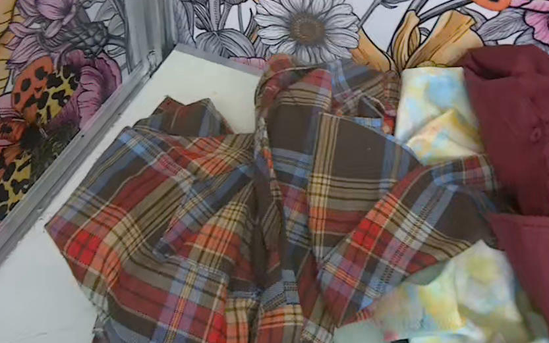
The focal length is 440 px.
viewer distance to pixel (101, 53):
0.523 m
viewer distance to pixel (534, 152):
0.309 m
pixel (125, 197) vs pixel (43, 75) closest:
Pixel (125, 197)
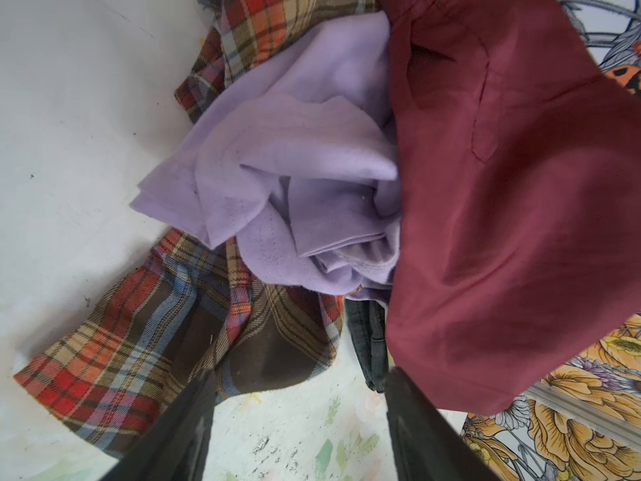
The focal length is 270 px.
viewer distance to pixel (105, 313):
0.144 m
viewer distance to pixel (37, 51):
0.117 m
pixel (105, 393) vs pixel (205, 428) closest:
Pixel (205, 428)
